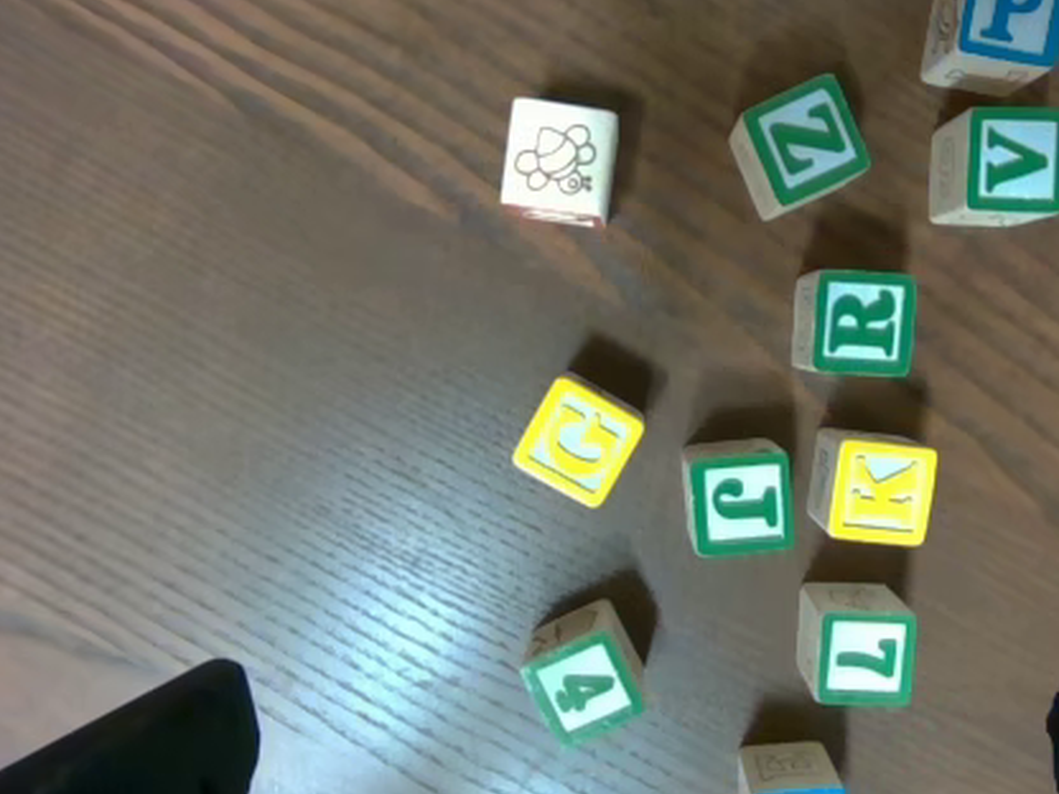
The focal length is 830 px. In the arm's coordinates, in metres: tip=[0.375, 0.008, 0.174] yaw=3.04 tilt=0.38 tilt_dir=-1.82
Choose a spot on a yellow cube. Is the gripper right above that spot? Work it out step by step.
Yellow cube: pixel (581, 438)
Where the gripper would land: (615, 491)
Gap right in the picture ~ -0.010 m
Gap up in the picture ~ 0.016 m
Picture right, in the arm's axes = (cos(yaw), sin(yaw)) = (cos(3.04), sin(3.04)) = (-0.995, 0.101)
Picture up, in the arm's axes = (-sin(yaw), cos(yaw)) = (-0.101, -0.995)
Move = gap right * picture right + gap up * picture up = -0.010 * (-0.995, 0.101) + 0.016 * (-0.101, -0.995) = (0.008, -0.017) m
Goal = tip + move = (0.375, 0.008) + (0.008, -0.017) = (0.383, -0.009) m
Length of the move = sqrt(0.008**2 + (-0.017)**2) = 0.019 m
Lined up (within 0.02 m)? 0.019 < 0.02, so yes
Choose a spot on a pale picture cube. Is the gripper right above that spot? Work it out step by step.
Pale picture cube: pixel (566, 136)
Where the gripper would land: (615, 491)
Gap right in the picture ~ -0.015 m
Gap up in the picture ~ 0.103 m
Picture right, in the arm's axes = (cos(yaw), sin(yaw)) = (cos(3.04), sin(3.04)) = (-0.995, 0.101)
Picture up, in the arm's axes = (-sin(yaw), cos(yaw)) = (-0.101, -0.995)
Move = gap right * picture right + gap up * picture up = -0.015 * (-0.995, 0.101) + 0.103 * (-0.101, -0.995) = (0.005, -0.104) m
Goal = tip + move = (0.375, 0.008) + (0.005, -0.104) = (0.380, -0.096) m
Length of the move = sqrt(0.005**2 + (-0.104)**2) = 0.104 m
Lined up (within 0.02 m)? 0.104 >= 0.02, so no
